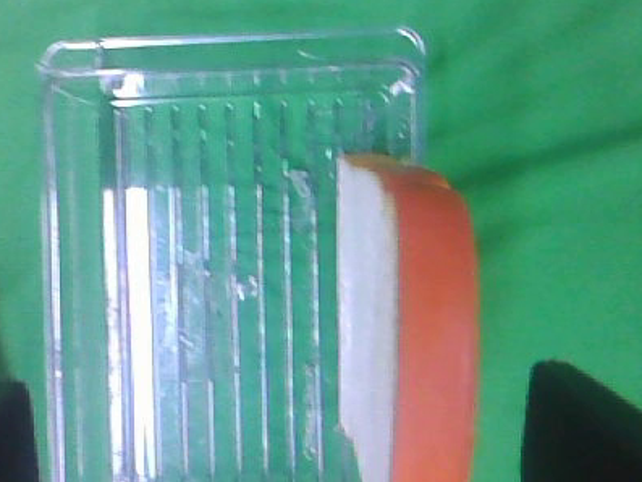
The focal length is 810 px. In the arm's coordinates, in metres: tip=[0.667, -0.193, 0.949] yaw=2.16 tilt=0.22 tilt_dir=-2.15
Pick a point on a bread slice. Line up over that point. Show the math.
Bread slice: pixel (408, 285)
Where the gripper would land: (300, 214)
Error right in the picture: about 0.029 m
Error up in the picture: about 0.004 m
Picture right, in the arm's axes = (cos(yaw), sin(yaw)) = (cos(2.16), sin(2.16)) = (-0.556, 0.831)
Picture up, in the arm's axes = (-sin(yaw), cos(yaw)) = (-0.831, -0.556)
Move = error right * picture right + error up * picture up = 0.029 * (-0.556, 0.831) + 0.004 * (-0.831, -0.556) = (-0.019, 0.022) m
Goal = tip + move = (0.667, -0.193) + (-0.019, 0.022) = (0.648, -0.171) m
Distance to move = sqrt((-0.019)^2 + 0.022^2) = 0.029 m
Already lined up (within 0.02 m)? 0.029 >= 0.02, so no
